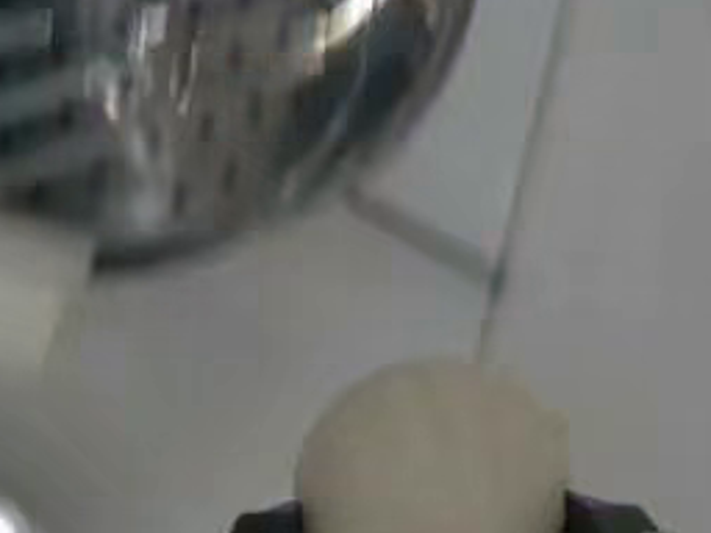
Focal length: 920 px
the spot at [204, 489] observed depth: 20 inches.
estimated depth of the spot at [12, 254]: 11 inches.
sensor-to-spot at [90, 237] distance: 12 inches.
